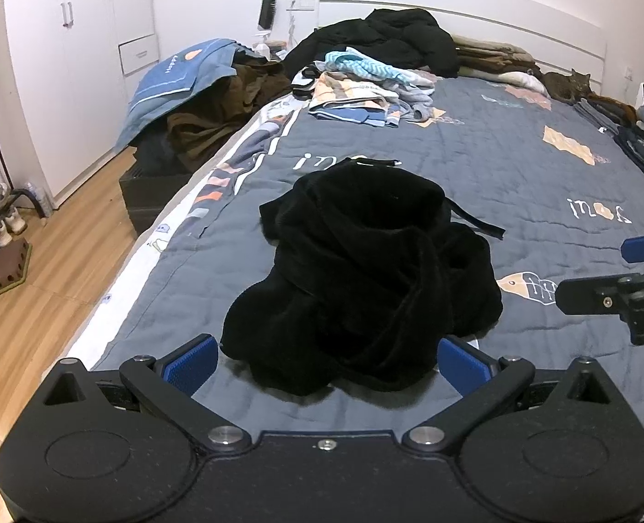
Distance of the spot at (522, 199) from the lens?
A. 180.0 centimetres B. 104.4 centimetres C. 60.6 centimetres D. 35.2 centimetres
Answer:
C. 60.6 centimetres
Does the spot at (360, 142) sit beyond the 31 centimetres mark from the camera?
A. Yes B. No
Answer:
A. Yes
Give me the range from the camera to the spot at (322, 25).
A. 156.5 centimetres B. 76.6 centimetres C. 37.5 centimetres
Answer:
A. 156.5 centimetres
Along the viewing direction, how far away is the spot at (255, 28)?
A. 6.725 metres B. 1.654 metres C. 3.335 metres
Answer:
B. 1.654 metres
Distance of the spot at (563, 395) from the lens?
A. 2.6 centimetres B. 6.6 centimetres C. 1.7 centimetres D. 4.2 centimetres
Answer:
B. 6.6 centimetres
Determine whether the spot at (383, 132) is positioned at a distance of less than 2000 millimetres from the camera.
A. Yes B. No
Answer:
A. Yes
